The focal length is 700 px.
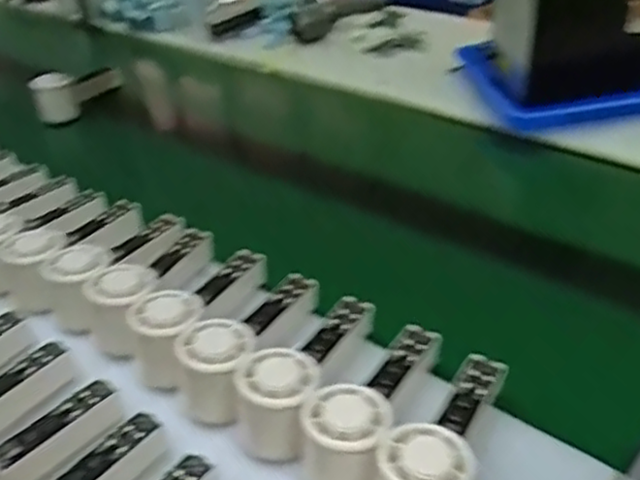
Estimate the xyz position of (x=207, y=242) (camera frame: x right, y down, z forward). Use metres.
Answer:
(-0.108, 0.003, 0.674)

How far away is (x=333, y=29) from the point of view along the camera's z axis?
47.83 inches

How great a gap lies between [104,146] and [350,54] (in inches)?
16.42

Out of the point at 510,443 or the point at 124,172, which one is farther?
the point at 124,172

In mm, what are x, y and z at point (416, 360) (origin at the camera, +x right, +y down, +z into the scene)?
(71, 89, 514)

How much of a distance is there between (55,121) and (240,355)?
0.649m

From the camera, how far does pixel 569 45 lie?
88.0 centimetres

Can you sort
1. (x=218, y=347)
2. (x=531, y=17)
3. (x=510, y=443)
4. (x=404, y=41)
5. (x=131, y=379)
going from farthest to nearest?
1. (x=404, y=41)
2. (x=531, y=17)
3. (x=131, y=379)
4. (x=218, y=347)
5. (x=510, y=443)

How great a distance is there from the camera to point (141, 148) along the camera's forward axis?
3.877ft

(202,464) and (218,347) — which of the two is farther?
(218,347)

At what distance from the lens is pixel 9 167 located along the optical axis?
824mm

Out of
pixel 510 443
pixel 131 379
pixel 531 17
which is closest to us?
pixel 510 443

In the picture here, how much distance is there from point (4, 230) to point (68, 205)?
0.083 meters

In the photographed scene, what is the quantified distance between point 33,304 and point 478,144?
60.8cm

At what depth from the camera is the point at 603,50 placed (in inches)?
35.13

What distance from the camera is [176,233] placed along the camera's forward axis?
674 millimetres

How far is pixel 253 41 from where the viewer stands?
120.3 centimetres

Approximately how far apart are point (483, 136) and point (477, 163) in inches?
1.65

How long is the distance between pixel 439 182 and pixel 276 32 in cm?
40.8

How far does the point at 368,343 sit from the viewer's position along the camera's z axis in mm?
567

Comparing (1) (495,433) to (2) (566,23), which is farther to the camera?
(2) (566,23)

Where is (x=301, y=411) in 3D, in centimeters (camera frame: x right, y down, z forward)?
(-1.2, 11.0, 44.8)

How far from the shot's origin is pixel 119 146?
1.145 m
